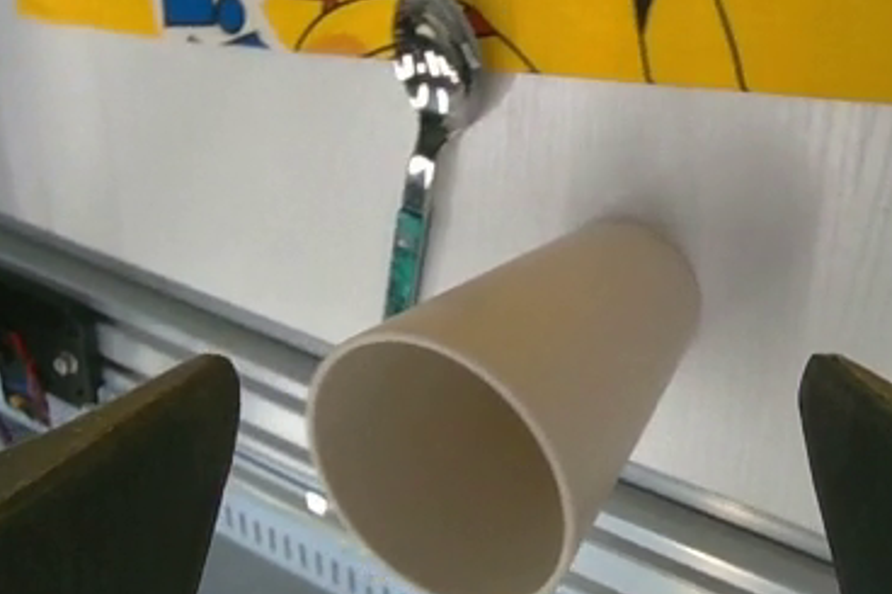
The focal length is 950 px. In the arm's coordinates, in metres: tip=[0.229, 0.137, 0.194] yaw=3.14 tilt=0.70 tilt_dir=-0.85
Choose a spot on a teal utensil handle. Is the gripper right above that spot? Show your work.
Teal utensil handle: at (408, 250)
Going straight down, the gripper lands at: (805, 117)
Offset right in the image ≈ -0.153 m
Offset up in the image ≈ -0.075 m
Image right, in the arm's axes = (cos(yaw), sin(yaw)) = (cos(3.14), sin(3.14)) = (-1.000, 0.002)
Image up, in the arm's axes = (-sin(yaw), cos(yaw)) = (-0.002, -1.000)
Move = offset right × image right + offset up × image up = -0.153 × (-1.000, 0.002) + (-0.075) × (-0.002, -1.000) = (0.153, 0.075) m
Goal = tip + move = (0.229, 0.137) + (0.153, 0.075) = (0.382, 0.212) m
Distance to move = √(0.153² + 0.075²) = 0.170 m
Lined up (within 0.02 m)? 0.170 ≥ 0.02, so no
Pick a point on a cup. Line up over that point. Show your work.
Cup: at (478, 423)
Going straight down, the gripper lands at: (805, 117)
Offset right in the image ≈ -0.080 m
Offset up in the image ≈ -0.099 m
Image right, in the arm's axes = (cos(yaw), sin(yaw)) = (cos(3.14), sin(3.14)) = (-1.000, 0.002)
Image up, in the arm's axes = (-sin(yaw), cos(yaw)) = (-0.002, -1.000)
Move = offset right × image right + offset up × image up = -0.080 × (-1.000, 0.002) + (-0.099) × (-0.002, -1.000) = (0.080, 0.099) m
Goal = tip + move = (0.229, 0.137) + (0.080, 0.099) = (0.309, 0.236) m
Distance to move = √(0.080² + 0.099²) = 0.127 m
Lined up before the move (within 0.02 m)? 0.127 ≥ 0.02, so no
